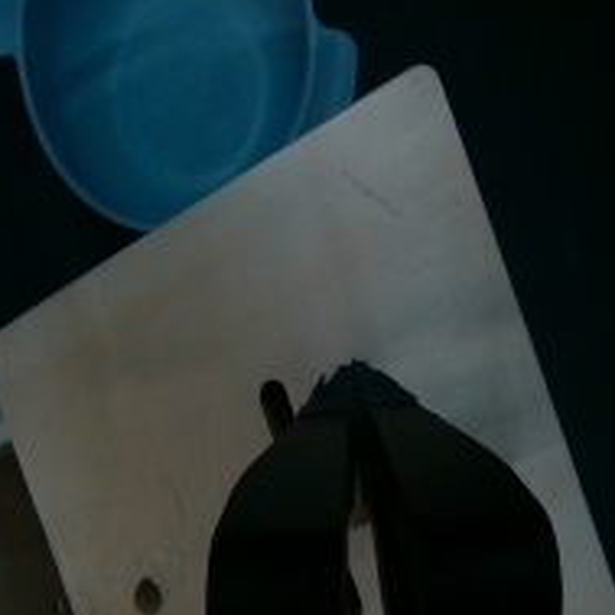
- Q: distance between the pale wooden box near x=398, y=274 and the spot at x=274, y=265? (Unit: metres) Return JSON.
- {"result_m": 0.039}
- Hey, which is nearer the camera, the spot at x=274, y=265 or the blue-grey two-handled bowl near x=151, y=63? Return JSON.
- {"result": "spot at x=274, y=265"}
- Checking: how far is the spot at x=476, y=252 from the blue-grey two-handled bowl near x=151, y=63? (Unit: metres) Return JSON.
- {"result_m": 0.186}
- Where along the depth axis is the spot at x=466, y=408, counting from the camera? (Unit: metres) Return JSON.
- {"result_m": 0.160}
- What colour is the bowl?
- Blue
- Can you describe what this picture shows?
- A dark two-fingered gripper is over a pale, flat-topped object with dark openings or marks, with a rounded bowl partly in view beside it on a dark surface.
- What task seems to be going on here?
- The gripper seems to be working at the flat, pale surface below it, though the exact task isn't clear.
